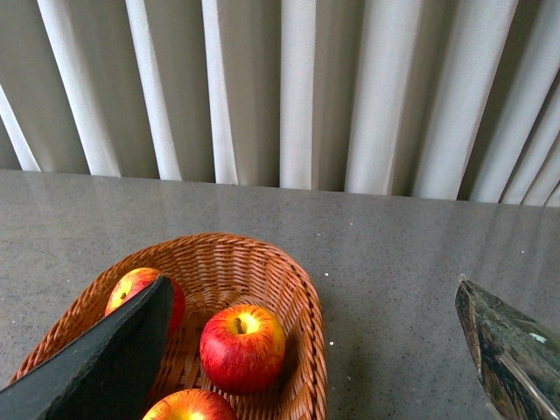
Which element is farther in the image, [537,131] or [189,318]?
[537,131]

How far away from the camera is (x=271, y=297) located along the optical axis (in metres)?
0.397

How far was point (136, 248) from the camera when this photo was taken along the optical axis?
0.531m

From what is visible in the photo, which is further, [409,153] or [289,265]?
[409,153]

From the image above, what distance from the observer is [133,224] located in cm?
58.7

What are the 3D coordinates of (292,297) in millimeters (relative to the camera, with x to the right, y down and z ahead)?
(14, 87, 360)

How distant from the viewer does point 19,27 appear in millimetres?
601

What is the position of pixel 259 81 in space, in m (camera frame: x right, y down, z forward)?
(-0.035, -0.230, 0.605)

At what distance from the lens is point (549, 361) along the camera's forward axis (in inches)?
2.64

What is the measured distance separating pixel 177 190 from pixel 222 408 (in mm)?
519

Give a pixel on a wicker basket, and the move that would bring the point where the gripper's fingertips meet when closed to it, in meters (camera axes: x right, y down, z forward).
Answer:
(308, 306), offset (0.018, 0.065, 0.225)

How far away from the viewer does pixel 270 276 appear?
0.400m

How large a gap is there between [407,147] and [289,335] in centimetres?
45.5

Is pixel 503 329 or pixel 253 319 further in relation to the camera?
pixel 253 319

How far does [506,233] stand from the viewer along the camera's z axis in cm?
57.1

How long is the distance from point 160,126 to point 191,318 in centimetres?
39.8

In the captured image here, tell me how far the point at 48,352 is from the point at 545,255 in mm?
646

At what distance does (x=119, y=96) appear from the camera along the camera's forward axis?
0.662 m
